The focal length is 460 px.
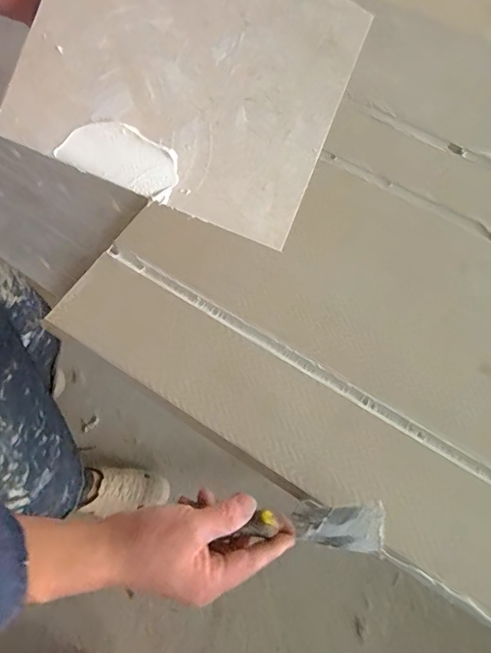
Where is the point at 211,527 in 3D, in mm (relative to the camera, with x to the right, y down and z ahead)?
(-28, 158, 386)

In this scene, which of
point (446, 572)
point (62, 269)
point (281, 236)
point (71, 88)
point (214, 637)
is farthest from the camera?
point (214, 637)

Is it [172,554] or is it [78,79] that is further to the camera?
[172,554]

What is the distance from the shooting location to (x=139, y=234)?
529mm

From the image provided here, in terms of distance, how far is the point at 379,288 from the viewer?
21.07 inches

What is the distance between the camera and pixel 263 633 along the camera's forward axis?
1081 millimetres

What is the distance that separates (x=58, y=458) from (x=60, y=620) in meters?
0.48

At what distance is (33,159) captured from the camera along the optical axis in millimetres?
564

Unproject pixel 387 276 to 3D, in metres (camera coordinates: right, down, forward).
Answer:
(0.166, -0.061, 0.543)

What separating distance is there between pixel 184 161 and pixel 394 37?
0.55 metres

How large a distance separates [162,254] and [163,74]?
238 mm

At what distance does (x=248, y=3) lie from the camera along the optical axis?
1.016 feet

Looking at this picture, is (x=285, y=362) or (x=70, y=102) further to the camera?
(x=285, y=362)

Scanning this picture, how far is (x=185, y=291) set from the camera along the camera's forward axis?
19.89 inches

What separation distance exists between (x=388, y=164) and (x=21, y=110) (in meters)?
0.46

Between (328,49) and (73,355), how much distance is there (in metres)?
1.14

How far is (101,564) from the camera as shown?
359 millimetres

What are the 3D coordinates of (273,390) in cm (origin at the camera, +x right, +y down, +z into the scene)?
(2.8, 6.2, 47.4)

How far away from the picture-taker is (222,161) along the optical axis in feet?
1.09

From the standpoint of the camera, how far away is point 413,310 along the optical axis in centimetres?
52.3

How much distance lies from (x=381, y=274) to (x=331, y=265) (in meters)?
0.06

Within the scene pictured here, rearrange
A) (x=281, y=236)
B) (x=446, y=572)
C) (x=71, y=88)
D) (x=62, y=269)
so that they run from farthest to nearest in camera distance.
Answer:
(x=62, y=269), (x=446, y=572), (x=281, y=236), (x=71, y=88)

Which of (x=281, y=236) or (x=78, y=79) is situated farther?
(x=281, y=236)
